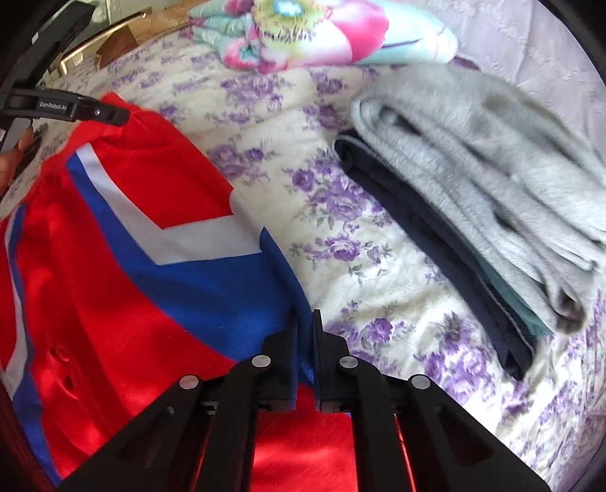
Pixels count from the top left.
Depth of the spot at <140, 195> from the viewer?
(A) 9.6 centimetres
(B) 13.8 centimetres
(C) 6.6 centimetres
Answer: (B) 13.8 centimetres
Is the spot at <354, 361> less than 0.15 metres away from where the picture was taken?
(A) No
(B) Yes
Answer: (B) Yes
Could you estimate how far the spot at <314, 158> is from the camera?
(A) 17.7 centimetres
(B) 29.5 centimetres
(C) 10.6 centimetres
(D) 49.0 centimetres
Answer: (A) 17.7 centimetres
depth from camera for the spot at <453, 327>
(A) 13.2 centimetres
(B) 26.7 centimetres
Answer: (A) 13.2 centimetres
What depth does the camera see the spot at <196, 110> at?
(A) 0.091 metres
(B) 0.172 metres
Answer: (B) 0.172 metres
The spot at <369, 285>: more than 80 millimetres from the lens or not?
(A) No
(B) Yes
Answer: (B) Yes
